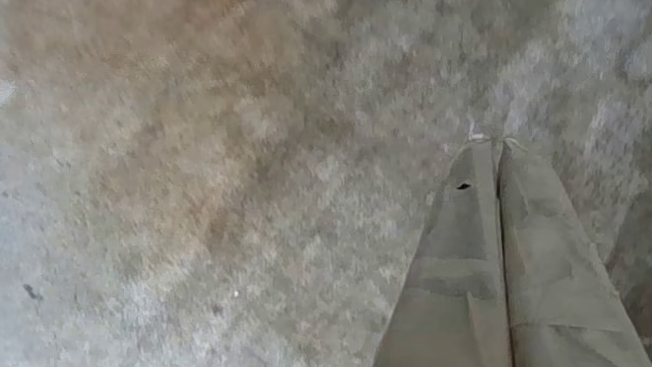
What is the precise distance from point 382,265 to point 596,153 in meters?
0.198

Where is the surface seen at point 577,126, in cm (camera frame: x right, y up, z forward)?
(20.0, 4.5, 48.4)

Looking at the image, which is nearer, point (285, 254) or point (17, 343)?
point (285, 254)

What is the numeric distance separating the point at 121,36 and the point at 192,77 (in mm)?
66

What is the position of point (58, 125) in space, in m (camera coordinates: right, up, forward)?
(-0.219, 0.048, 0.577)

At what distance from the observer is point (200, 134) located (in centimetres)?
55.1

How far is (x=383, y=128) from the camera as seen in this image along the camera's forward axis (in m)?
0.518

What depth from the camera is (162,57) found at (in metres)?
0.549

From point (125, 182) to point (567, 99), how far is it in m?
0.373

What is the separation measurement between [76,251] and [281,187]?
0.191 metres

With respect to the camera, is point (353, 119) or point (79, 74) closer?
point (353, 119)

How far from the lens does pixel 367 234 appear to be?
533 millimetres

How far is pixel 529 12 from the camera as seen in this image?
480mm

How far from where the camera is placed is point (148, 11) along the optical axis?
545mm

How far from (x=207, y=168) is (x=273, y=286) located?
114 mm

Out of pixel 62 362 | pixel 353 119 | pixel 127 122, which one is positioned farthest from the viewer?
pixel 62 362

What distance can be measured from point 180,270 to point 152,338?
69mm

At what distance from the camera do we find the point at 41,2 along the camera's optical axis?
56.3 centimetres

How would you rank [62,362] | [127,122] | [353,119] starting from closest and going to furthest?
[353,119] → [127,122] → [62,362]

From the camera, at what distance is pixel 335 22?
514 mm

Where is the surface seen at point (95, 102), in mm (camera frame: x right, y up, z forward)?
(-187, 67, 567)

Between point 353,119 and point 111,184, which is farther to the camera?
point 111,184

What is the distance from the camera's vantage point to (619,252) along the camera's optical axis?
491 mm
